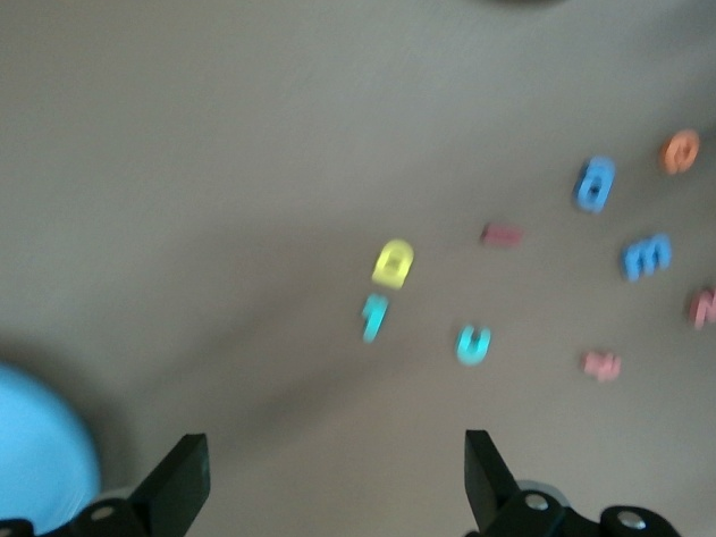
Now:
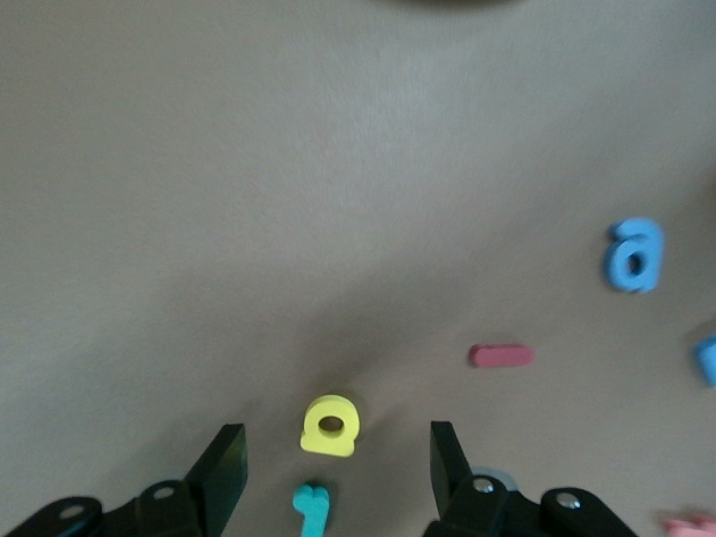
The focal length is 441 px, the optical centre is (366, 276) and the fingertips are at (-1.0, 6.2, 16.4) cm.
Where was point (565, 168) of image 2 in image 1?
[560, 122]
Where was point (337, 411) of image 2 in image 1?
[398, 256]
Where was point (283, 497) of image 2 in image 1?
[354, 309]
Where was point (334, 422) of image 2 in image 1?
[394, 260]
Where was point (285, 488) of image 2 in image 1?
[357, 303]
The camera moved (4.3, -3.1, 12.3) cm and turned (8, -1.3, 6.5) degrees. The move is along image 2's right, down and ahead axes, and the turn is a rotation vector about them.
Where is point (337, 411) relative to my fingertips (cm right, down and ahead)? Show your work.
In image 1: (398, 256)
Lens distortion: small
Without the rotation = (398, 256) rotated by (-8, 1.3, -6.5) degrees = (409, 314)
Shift in y = 314 - 411 = -97 px
Pixels from centre = 314 - 276 = 38 px
Depth = (focal length * move down - pixels from centre * move ahead) / shift = (441 * (-3.1) - 38 * 12.3) / (-97) = (-1367.1 - 467.4) / (-97) = -1834.5 / (-97) = 18.9 cm
Right of the camera = (x - centre x) * depth / focal length = (337 - 366) * 18.9 / 441 = -1.2 cm
Down from the camera = (y - centre y) * depth / focal length = (411 - 276) * 18.9 / 441 = 5.8 cm
Offset = (right, down, depth) - fingertips = (-1.2, 5.8, 18.9) - (-1.0, 6.2, 16.4) = (-0.2, -0.4, 2.5) cm
Between the fingers? no
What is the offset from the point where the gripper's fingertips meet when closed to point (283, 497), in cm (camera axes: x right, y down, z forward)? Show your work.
In image 1: (354, 309)
Lens distortion: small
Without the rotation = (354, 309) rotated by (-8, 1.3, -6.5) degrees = (371, 372)
Shift in y = 372 - 497 = -125 px
Pixels from centre = 372 - 276 = 96 px
Depth = (focal length * move down - pixels from centre * move ahead) / shift = (441 * (-3.1) - 96 * 12.3) / (-125) = (-1367.1 - 1180.8) / (-125) = -2547.9 / (-125) = 20.4 cm
Right of the camera = (x - centre x) * depth / focal length = (283 - 366) * 20.4 / 441 = -3.8 cm
Down from the camera = (y - centre y) * depth / focal length = (497 - 276) * 20.4 / 441 = 10.2 cm
Offset = (right, down, depth) - fingertips = (-3.8, 10.2, 20.4) - (-1.0, 6.2, 16.4) = (-2.8, 4.0, 4.0) cm
Between the fingers? no
